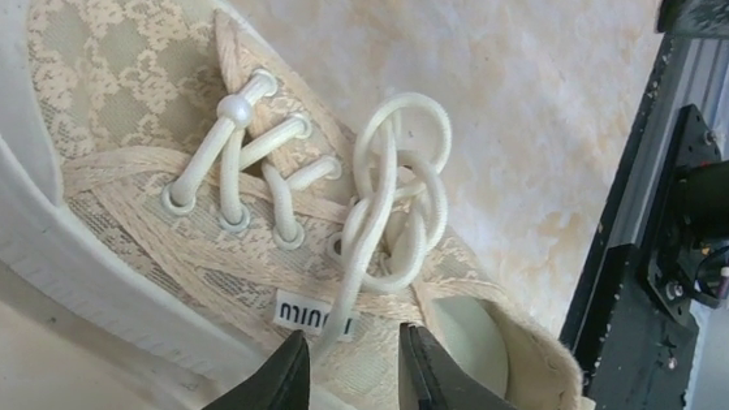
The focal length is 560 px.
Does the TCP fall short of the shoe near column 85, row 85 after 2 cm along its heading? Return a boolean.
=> True
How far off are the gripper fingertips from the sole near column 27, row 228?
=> 9 cm
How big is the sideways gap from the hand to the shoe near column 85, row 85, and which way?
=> Left by 7 cm
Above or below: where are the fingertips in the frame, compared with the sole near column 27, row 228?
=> Below
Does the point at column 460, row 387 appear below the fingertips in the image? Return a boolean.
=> True
